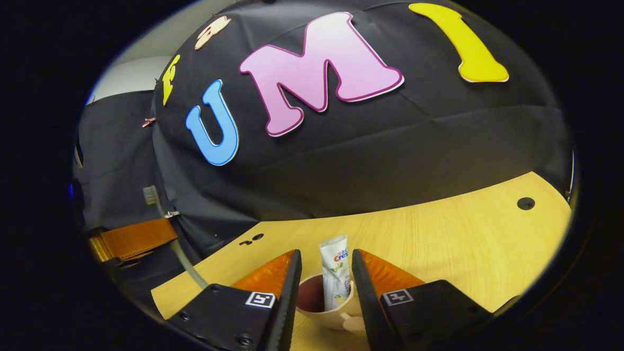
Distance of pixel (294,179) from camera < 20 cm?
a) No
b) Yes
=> a
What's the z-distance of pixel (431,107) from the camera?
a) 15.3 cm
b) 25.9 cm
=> b
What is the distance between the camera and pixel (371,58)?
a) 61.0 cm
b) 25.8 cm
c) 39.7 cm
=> b
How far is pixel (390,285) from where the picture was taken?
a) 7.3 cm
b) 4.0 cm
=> a
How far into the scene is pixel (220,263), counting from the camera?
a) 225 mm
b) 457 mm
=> b
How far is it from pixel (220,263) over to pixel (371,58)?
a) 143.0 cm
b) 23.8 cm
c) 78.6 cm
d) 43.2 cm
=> c
